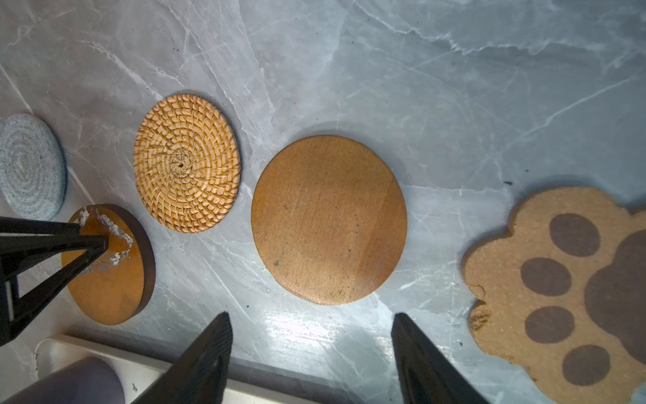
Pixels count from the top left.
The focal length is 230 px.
**I'm about to grab the glossy brown coaster near column 328, row 208. How wide is it in inches?**
4.3

**Which object, the rattan coaster near column 187, row 157 or the glossy brown coaster near column 328, row 208, has more distance to the camera?**
rattan coaster

